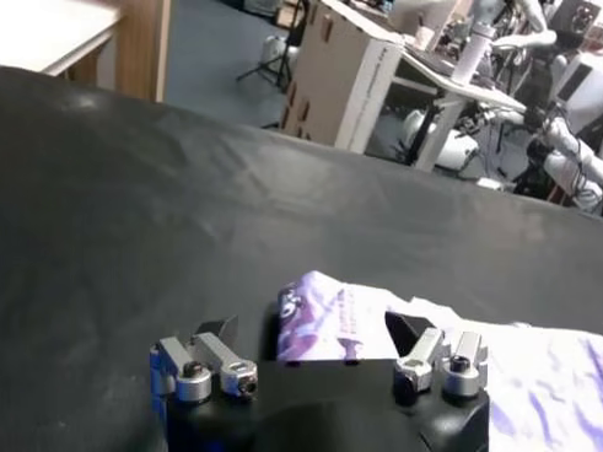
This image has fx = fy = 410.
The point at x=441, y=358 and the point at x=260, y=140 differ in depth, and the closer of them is the point at x=441, y=358.
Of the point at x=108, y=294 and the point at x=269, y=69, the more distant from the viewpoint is the point at x=269, y=69.
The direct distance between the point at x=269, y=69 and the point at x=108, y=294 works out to 3.67 m.
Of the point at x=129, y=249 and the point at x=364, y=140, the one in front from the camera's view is the point at x=129, y=249.
